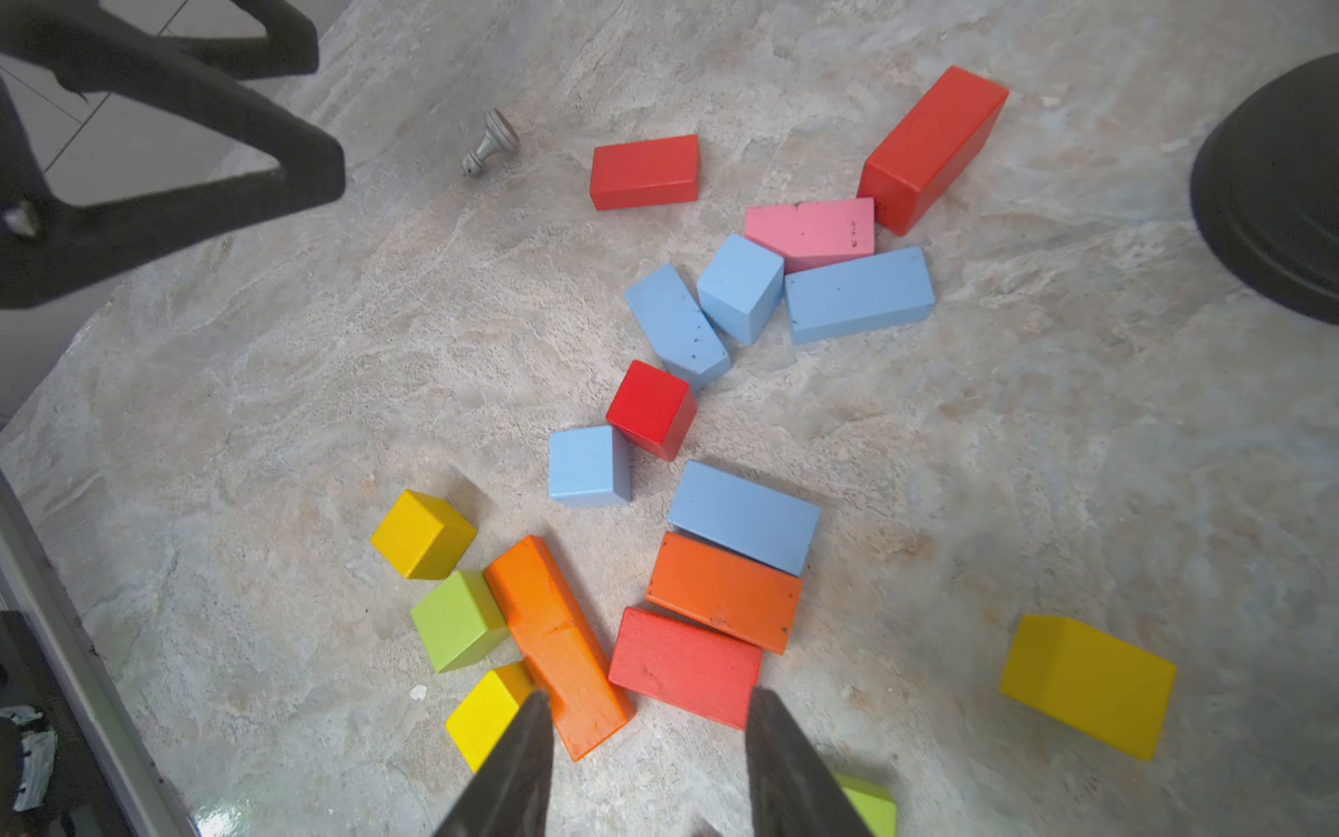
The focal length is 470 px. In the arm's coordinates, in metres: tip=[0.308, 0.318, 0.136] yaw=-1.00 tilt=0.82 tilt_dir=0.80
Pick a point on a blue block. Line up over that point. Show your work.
Blue block: at (764, 524)
Going straight down, the gripper lands at: (714, 665)
Gap right in the picture: about 0.025 m
Gap up in the picture: about 0.053 m
Picture right, in the arm's axes = (cos(yaw), sin(yaw)) = (cos(-1.00), sin(-1.00)) = (0.540, -0.841)
Picture up, in the arm's axes = (-sin(yaw), cos(yaw)) = (0.841, 0.540)
Move = gap right * picture right + gap up * picture up = 0.025 * (0.540, -0.841) + 0.053 * (0.841, 0.540) = (0.058, 0.008) m
Target = tip + move = (0.308, 0.318) + (0.058, 0.008) = (0.366, 0.326) m
Length of the move = sqrt(0.058^2 + 0.008^2) = 0.059 m
Lined up already (within 0.02 m)? 0.059 >= 0.02, so no
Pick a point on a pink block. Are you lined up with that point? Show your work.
Pink block: at (820, 234)
Going straight down, the gripper lands at: (714, 665)
Gap right in the picture: about 0.060 m
Gap up in the picture: about 0.185 m
Picture right, in the arm's axes = (cos(yaw), sin(yaw)) = (cos(-1.00), sin(-1.00)) = (0.540, -0.841)
Picture up, in the arm's axes = (-sin(yaw), cos(yaw)) = (0.841, 0.540)
Move = gap right * picture right + gap up * picture up = 0.060 * (0.540, -0.841) + 0.185 * (0.841, 0.540) = (0.188, 0.049) m
Target = tip + move = (0.308, 0.318) + (0.188, 0.049) = (0.496, 0.367) m
Length of the move = sqrt(0.188^2 + 0.049^2) = 0.194 m
Lined up (within 0.02 m)? 0.194 >= 0.02, so no
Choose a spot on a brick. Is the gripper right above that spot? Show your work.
Brick: at (918, 161)
Going straight down, the gripper lands at: (714, 665)
Gap right in the picture: about 0.103 m
Gap up in the picture: about 0.199 m
Picture right, in the arm's axes = (cos(yaw), sin(yaw)) = (cos(-1.00), sin(-1.00)) = (0.540, -0.841)
Picture up, in the arm's axes = (-sin(yaw), cos(yaw)) = (0.841, 0.540)
Move = gap right * picture right + gap up * picture up = 0.103 * (0.540, -0.841) + 0.199 * (0.841, 0.540) = (0.223, 0.021) m
Target = tip + move = (0.308, 0.318) + (0.223, 0.021) = (0.531, 0.339) m
Length of the move = sqrt(0.223^2 + 0.021^2) = 0.224 m
Lined up (within 0.02 m)? 0.224 >= 0.02, so no
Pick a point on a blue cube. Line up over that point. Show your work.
Blue cube: at (588, 455)
Going straight down, the gripper lands at: (714, 665)
Gap right in the picture: about -0.052 m
Gap up in the picture: about 0.082 m
Picture right, in the arm's axes = (cos(yaw), sin(yaw)) = (cos(-1.00), sin(-1.00)) = (0.540, -0.841)
Picture up, in the arm's axes = (-sin(yaw), cos(yaw)) = (0.841, 0.540)
Move = gap right * picture right + gap up * picture up = -0.052 * (0.540, -0.841) + 0.082 * (0.841, 0.540) = (0.041, 0.088) m
Target = tip + move = (0.308, 0.318) + (0.041, 0.088) = (0.349, 0.406) m
Length of the move = sqrt(0.041^2 + 0.088^2) = 0.097 m
Lined up already (within 0.02 m)? 0.097 >= 0.02, so no
